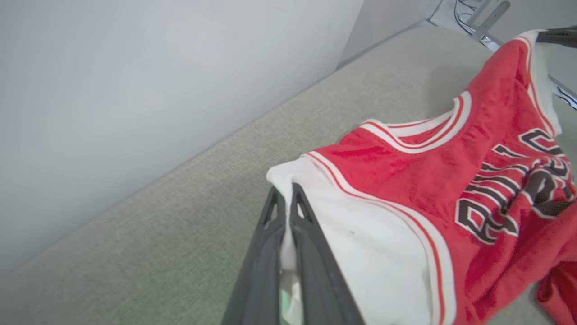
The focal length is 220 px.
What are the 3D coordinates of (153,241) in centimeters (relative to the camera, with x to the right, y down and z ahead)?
(-9.7, 6.4, 16.2)

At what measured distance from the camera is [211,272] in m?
0.155

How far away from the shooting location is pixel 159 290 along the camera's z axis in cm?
14.4

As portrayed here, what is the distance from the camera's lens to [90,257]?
0.150 metres

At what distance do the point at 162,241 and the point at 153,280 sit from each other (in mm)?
26

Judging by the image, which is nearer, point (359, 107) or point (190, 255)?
point (190, 255)

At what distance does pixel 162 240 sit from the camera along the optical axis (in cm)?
16.3

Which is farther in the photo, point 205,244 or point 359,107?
point 359,107

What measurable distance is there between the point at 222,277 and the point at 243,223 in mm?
40

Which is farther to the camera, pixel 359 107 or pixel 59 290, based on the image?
pixel 359 107

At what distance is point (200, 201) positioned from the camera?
18.7 centimetres

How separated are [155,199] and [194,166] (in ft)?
0.135

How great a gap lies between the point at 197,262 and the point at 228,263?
0.022 m

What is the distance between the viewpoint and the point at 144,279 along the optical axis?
146 millimetres

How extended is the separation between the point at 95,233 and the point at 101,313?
2.18 inches

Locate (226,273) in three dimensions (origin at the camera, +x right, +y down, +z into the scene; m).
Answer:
(-0.042, 0.084, 0.156)

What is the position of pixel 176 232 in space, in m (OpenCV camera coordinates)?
(-0.083, 0.059, 0.168)

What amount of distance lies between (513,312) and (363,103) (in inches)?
9.50

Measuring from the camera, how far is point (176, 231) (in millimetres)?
169

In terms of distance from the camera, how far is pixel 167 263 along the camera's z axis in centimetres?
15.4

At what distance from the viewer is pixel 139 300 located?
0.139 metres
